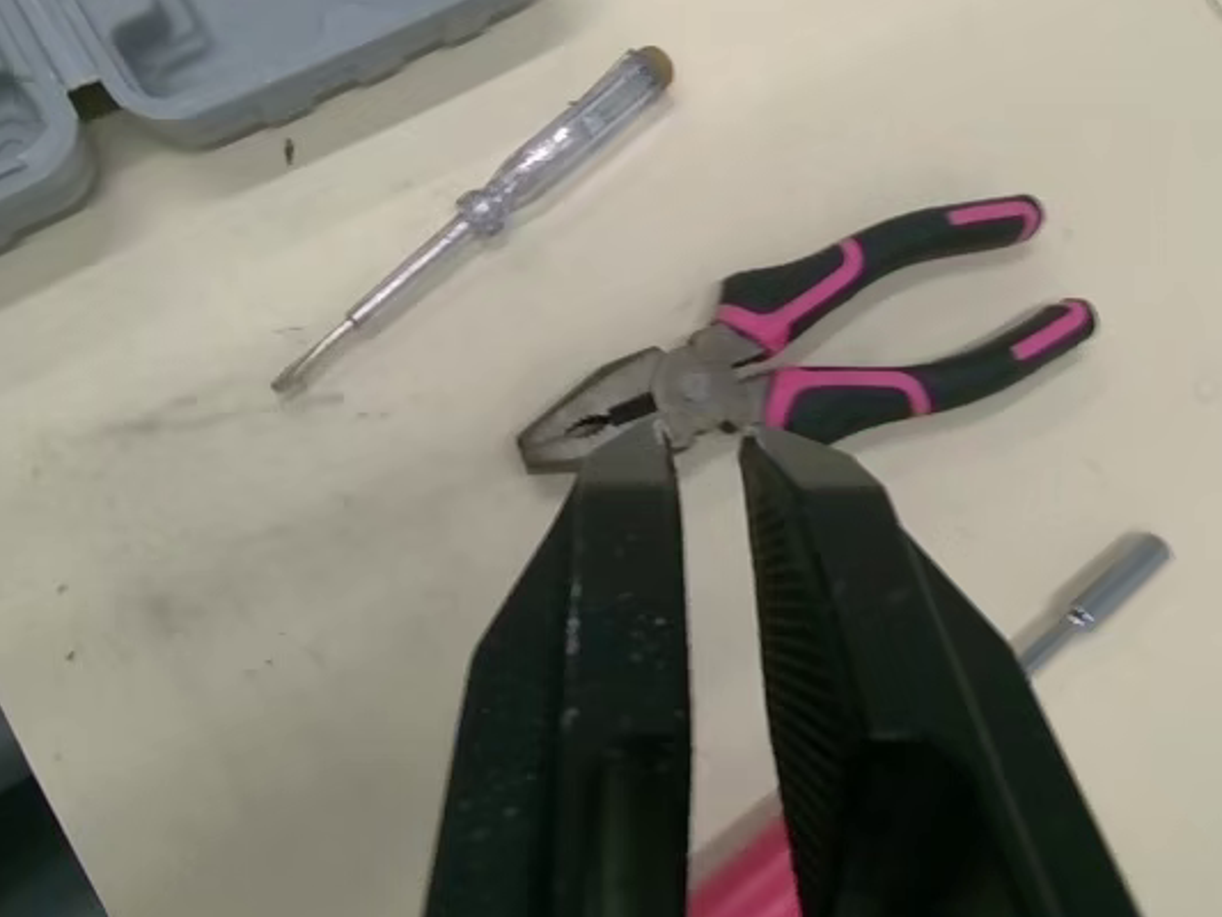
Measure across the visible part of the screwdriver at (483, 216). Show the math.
Actual span ≈ 13.1 cm
Endpoints: (281, 393), (666, 57)
Apparent span = √((666 - 281)² + (393 - 57)²) = 511 px
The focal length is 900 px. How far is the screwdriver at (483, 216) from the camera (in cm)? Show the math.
Depth = focal length · actual span / apparent span = 900 · 13.1 / 511 = 23.1 cm
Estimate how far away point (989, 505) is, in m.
0.232
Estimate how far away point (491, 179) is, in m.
0.230
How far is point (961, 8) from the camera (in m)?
0.270
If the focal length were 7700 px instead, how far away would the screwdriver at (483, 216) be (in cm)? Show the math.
Depth = focal length · actual span / apparent span = 7700 · 13.1 / 511 = 197.4 cm
